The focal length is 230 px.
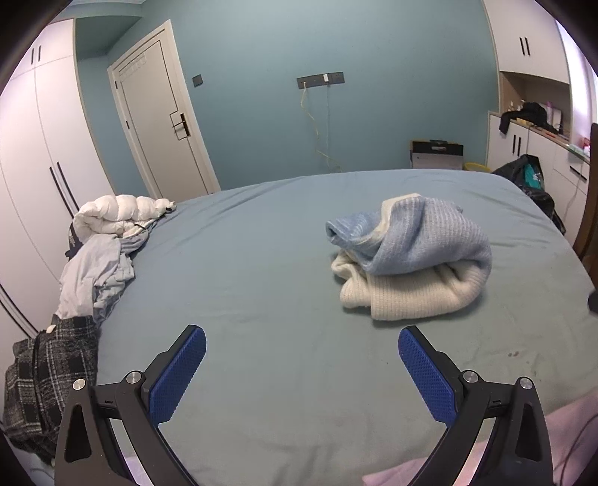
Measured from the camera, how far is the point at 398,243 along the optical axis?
30.2cm

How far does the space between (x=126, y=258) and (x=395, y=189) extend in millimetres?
935

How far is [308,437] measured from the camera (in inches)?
9.10

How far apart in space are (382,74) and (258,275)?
149.7cm

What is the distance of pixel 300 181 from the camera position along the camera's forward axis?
2.783 feet

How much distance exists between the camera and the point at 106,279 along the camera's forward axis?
498 mm

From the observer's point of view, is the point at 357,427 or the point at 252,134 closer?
the point at 357,427

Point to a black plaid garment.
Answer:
[49,374]

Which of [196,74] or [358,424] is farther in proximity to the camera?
[196,74]

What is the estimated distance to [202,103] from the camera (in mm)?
1332

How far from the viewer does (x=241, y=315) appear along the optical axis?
41.5cm

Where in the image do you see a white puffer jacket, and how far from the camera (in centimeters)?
[120, 213], 69.4 centimeters

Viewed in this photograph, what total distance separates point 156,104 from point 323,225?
1.910 metres

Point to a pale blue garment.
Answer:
[93,277]

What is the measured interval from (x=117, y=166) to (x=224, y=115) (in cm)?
111.8

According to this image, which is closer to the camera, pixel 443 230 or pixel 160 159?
pixel 443 230

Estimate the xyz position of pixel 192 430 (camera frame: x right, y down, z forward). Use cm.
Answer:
(-17.0, 26.5, 24.9)

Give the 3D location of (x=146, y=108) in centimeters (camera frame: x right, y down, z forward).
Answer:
(-136.6, -129.5, 133.2)

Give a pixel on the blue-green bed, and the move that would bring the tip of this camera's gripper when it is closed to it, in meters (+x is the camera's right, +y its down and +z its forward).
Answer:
[262, 262], offset (-0.094, -0.025, 0.392)

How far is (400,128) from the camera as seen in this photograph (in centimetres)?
129.3

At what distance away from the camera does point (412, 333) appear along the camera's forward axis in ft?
0.337
